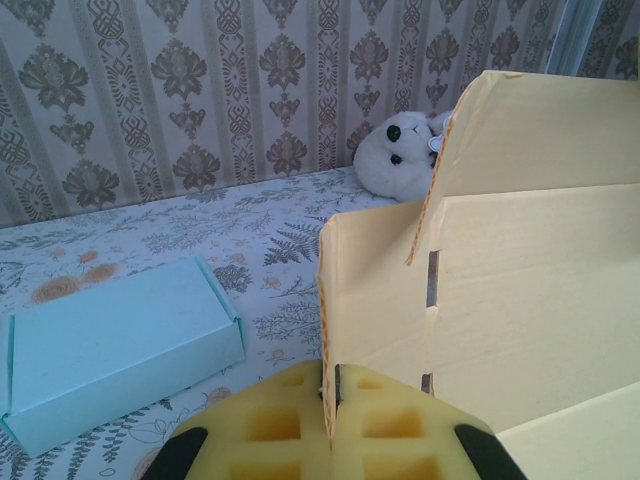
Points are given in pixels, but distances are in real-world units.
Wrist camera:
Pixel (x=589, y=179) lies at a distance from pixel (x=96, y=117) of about five hundred thirty-seven millimetres.
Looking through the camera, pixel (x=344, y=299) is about one hundred nine millimetres away.
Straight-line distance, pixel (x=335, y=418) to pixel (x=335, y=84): six hundred millimetres.
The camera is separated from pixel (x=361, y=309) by one hundred thirteen millimetres.
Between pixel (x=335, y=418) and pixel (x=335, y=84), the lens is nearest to pixel (x=335, y=418).
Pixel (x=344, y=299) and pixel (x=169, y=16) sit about five hundred millimetres from each other.
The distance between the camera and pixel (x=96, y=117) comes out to four hundred ninety-one millimetres.
